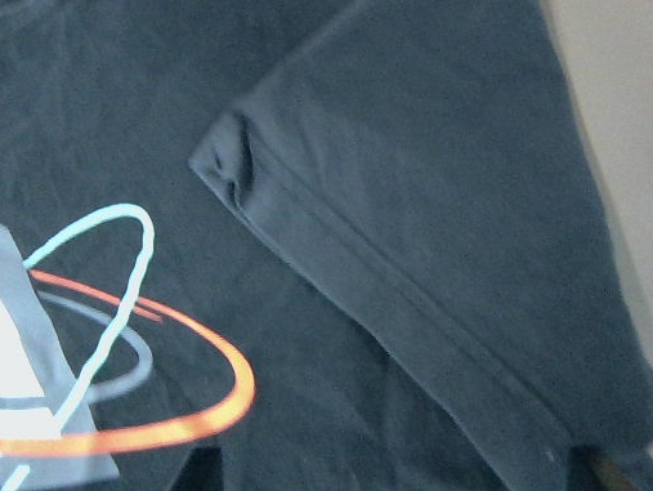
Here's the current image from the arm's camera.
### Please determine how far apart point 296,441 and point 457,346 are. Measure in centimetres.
6.5 centimetres.

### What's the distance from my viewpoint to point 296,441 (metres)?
0.209 metres.

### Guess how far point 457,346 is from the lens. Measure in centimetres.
20.8 centimetres.

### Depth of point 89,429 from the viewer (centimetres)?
22.1 centimetres.

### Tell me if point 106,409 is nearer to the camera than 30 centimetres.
Yes.

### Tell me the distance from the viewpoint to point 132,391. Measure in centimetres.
22.6 centimetres.

